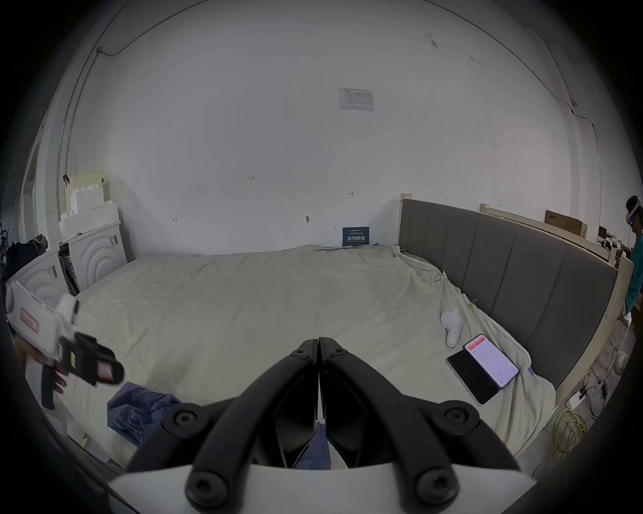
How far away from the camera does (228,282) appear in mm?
744

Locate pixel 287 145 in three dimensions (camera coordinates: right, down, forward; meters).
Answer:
(-0.209, -0.682, 1.013)

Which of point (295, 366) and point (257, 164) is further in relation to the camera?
point (257, 164)

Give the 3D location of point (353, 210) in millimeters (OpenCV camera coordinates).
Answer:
(202, -302, 1178)

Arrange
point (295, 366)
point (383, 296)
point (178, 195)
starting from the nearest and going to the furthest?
1. point (295, 366)
2. point (383, 296)
3. point (178, 195)

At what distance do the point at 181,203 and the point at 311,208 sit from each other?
3.077ft

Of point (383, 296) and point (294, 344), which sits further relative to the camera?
point (383, 296)

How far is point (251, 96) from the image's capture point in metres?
0.87

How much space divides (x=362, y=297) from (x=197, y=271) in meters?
0.82

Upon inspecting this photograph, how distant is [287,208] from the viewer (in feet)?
3.78

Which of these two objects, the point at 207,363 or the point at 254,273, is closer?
the point at 207,363

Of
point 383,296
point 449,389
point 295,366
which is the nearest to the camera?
point 295,366

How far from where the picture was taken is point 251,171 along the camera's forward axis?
3.461 ft

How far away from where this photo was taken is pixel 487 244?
0.43 m

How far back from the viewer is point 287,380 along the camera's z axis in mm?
65

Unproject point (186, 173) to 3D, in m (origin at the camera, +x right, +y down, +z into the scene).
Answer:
(-0.931, -0.578, 1.007)

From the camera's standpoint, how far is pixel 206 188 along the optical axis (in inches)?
41.78

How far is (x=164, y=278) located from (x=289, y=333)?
795 millimetres

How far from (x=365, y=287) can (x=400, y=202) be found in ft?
2.41

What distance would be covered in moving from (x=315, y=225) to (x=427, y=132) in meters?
1.04

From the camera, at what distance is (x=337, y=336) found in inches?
17.96

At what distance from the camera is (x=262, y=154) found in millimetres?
1021

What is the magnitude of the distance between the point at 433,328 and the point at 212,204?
52.89 inches
